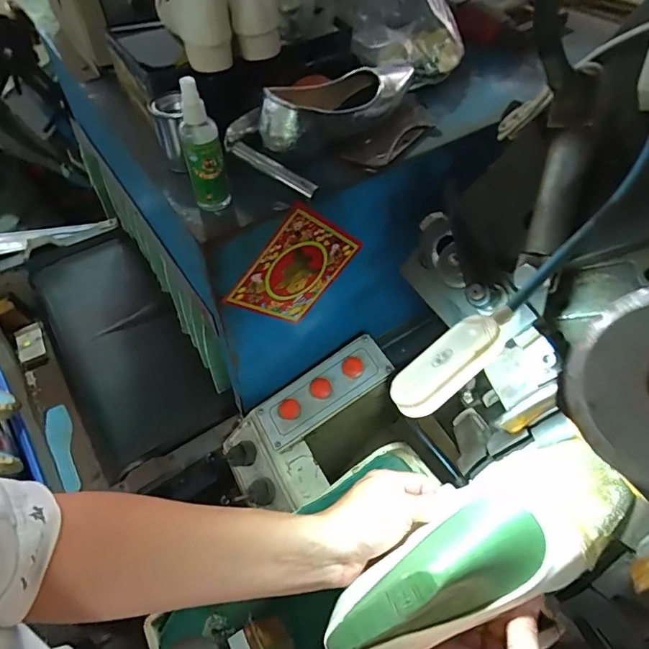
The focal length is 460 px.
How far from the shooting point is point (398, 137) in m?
0.616

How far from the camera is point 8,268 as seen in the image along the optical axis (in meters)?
1.090

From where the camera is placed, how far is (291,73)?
61.6 centimetres

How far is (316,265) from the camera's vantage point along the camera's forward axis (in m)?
0.632

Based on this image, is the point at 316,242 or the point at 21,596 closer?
the point at 21,596

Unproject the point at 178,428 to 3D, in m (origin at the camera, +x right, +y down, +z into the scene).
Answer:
(-0.275, 0.195, 0.873)

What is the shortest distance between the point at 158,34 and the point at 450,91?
42.7cm

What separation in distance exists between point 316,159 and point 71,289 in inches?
32.39

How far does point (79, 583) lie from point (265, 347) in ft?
1.320

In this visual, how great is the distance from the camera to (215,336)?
26.72 inches

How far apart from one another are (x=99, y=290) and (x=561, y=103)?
3.609ft

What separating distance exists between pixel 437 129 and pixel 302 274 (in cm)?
27.2

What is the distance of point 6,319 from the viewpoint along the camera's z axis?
109.7 cm

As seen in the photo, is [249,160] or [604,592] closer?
[604,592]

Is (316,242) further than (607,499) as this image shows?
Yes

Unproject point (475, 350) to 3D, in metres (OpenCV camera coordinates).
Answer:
(0.088, 0.015, 0.272)

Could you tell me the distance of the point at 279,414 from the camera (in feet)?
2.477

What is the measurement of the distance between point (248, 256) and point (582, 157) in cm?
35.6

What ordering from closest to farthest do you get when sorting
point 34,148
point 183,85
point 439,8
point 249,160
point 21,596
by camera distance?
point 21,596 < point 183,85 < point 249,160 < point 439,8 < point 34,148

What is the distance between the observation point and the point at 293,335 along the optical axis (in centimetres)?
72.4

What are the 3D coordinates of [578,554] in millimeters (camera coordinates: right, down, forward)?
(187, 170, 343)

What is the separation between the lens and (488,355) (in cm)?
27.2

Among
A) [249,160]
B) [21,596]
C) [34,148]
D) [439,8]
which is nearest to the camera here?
[21,596]
